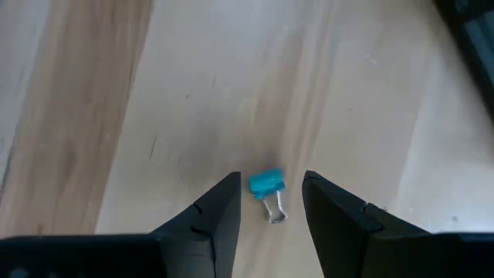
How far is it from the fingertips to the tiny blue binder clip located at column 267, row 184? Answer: 0.4 cm
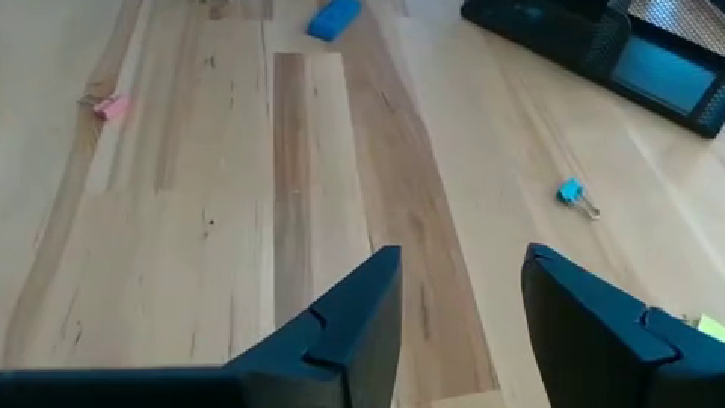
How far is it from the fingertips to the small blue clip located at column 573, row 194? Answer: 17.6 cm
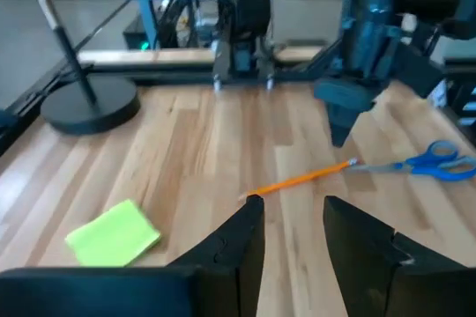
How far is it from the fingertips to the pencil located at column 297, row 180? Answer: 28.7 cm
